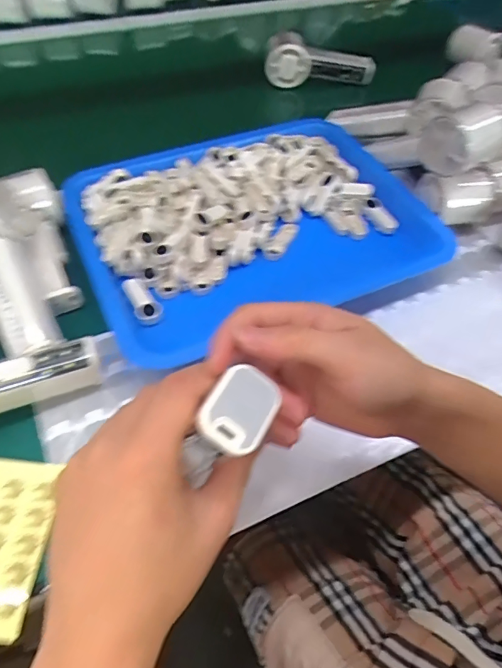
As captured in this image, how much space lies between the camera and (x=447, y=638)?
399 millimetres

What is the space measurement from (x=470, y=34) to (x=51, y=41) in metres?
0.697

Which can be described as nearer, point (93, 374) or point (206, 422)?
point (206, 422)

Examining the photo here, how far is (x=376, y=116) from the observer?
54.9 cm

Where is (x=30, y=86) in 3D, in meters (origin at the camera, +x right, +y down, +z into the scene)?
(-0.372, -0.417, 0.759)

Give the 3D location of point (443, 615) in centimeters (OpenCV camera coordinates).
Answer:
(18.0, 26.4, 42.1)

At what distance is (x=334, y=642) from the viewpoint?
42.5cm

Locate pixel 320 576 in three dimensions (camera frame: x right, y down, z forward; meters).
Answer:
(0.074, 0.258, 0.478)

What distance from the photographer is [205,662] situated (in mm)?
783

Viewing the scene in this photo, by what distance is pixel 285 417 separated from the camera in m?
0.236

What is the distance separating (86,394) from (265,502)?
0.535 ft

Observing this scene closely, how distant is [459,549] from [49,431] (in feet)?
1.394

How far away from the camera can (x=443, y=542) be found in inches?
19.01

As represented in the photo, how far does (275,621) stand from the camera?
0.453m

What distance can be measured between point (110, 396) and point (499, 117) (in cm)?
45.5

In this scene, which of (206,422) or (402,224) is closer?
(206,422)

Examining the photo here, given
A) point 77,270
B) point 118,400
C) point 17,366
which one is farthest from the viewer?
point 77,270

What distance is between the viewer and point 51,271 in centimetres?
39.5

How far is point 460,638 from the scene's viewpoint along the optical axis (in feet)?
1.304

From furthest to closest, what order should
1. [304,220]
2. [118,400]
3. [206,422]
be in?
[304,220], [118,400], [206,422]

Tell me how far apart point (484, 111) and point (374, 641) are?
52.7 cm

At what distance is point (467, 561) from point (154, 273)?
43.2 centimetres

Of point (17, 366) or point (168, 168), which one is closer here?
point (17, 366)
